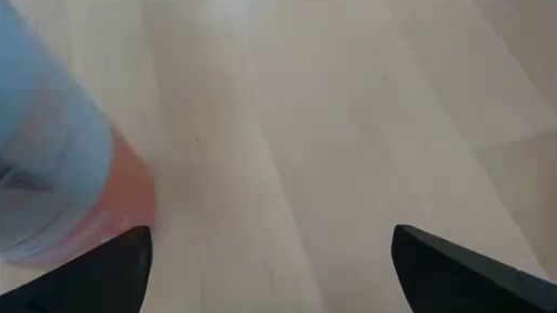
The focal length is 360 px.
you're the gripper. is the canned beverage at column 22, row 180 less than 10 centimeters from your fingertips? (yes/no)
yes
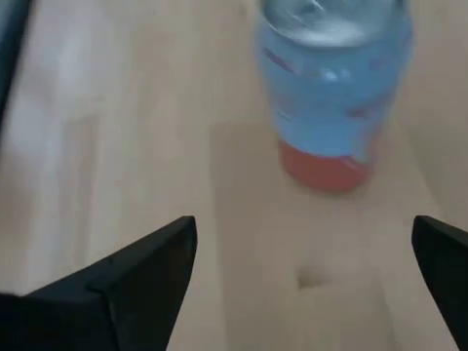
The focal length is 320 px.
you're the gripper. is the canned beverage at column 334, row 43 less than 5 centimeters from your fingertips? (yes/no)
no
